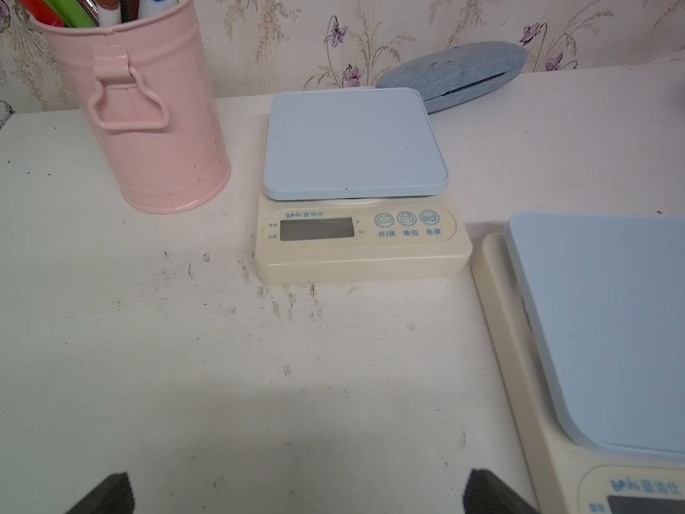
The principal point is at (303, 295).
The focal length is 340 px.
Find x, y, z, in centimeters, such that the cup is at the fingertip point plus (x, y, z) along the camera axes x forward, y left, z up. (11.9, 8.6, 14.9)
